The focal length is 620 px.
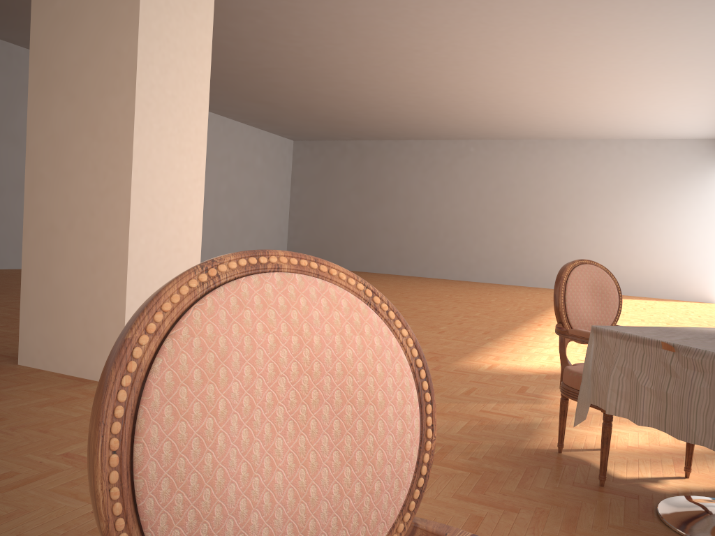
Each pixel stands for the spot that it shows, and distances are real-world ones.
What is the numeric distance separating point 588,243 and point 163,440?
1697cm

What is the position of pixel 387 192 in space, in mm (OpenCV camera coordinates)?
(891, -2481, 18595)

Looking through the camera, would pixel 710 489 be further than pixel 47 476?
Yes

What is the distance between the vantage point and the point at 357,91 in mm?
12698

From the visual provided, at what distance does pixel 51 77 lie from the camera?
382 cm

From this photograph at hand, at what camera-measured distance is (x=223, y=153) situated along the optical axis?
656 inches

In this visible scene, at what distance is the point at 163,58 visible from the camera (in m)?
3.72

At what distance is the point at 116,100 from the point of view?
11.8 ft

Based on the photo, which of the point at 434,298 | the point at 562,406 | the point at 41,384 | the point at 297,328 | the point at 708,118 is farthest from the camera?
the point at 708,118

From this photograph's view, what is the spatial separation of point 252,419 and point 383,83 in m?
12.0

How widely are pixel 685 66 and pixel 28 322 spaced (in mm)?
9880

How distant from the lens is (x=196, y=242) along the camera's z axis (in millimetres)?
4142

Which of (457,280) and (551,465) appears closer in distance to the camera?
(551,465)

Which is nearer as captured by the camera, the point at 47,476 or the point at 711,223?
the point at 47,476

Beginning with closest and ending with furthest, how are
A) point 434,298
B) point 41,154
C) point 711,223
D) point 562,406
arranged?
point 562,406 → point 41,154 → point 434,298 → point 711,223

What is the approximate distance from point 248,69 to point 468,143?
25.9 ft

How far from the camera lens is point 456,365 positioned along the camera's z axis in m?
4.98

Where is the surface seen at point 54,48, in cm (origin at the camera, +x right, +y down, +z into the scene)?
(-186, -139, 380)

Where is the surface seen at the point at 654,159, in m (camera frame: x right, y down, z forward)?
(7.49, -2.93, 15.61)

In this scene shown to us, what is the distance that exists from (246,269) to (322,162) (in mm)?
19175

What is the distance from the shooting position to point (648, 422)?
2145mm

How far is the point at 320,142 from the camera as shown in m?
19.5

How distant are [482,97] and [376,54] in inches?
129
